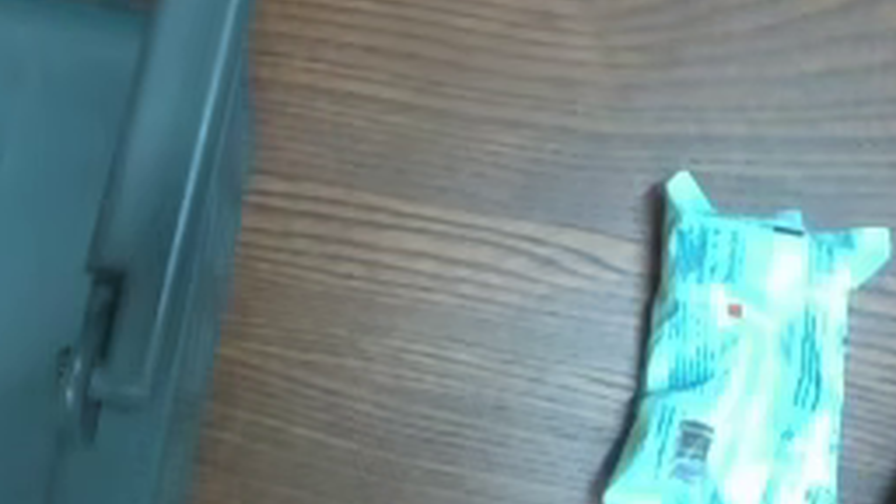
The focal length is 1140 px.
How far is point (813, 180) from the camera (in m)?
0.450
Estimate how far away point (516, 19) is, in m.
0.474
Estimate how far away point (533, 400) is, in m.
0.435
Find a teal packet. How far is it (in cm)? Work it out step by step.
Location: (729, 453)
Edge pixels: (648, 346), (840, 385)
Apparent size = sqrt((840 - 648)^2 + (385 - 346)^2) = 196 px
True size ≈ 6.7 cm
Distance from the camera = focal length * true size / apparent size = 1140 * 6.7 / 196 = 39.0 cm
